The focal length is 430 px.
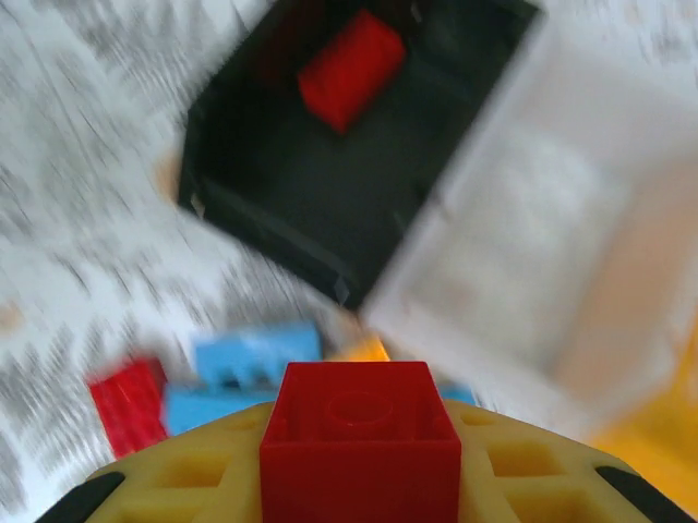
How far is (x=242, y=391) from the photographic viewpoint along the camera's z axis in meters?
0.21

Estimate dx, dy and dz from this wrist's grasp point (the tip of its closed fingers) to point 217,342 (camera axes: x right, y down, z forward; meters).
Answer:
(-0.070, 0.006, 0.124)

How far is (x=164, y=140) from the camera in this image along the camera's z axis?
0.28m

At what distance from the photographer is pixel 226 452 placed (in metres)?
0.07

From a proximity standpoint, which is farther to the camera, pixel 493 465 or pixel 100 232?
pixel 100 232

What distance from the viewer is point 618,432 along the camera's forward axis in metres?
0.20

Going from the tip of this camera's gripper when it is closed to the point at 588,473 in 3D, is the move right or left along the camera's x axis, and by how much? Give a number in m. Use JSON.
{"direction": "right", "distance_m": 0.033}

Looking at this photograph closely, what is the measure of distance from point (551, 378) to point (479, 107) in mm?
158

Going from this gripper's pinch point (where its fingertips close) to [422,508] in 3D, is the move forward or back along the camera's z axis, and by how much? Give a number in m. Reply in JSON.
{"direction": "back", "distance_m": 0.027}

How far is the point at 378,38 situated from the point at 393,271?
0.517 feet

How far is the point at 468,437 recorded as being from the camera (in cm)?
7.2

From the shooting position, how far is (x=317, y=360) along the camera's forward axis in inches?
8.62

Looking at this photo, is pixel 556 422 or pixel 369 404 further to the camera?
pixel 556 422

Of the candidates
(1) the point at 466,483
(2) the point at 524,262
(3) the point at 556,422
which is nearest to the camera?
(1) the point at 466,483

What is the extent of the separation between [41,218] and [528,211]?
0.30 m

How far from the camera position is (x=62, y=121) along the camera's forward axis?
27.6 cm

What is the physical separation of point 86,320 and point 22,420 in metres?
0.06

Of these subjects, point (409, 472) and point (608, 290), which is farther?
point (608, 290)

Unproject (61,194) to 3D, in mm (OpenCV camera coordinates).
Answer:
(-182, -42, 264)

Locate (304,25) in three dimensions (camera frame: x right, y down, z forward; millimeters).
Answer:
(-26, -129, 232)

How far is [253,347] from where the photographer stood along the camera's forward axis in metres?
0.22

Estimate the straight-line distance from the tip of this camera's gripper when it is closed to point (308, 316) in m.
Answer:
0.16

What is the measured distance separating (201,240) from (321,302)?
83mm

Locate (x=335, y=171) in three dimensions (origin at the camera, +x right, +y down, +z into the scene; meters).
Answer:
(-0.011, -0.057, 0.270)

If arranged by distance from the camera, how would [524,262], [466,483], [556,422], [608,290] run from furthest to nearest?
[524,262] → [608,290] → [556,422] → [466,483]

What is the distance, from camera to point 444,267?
25.8 cm
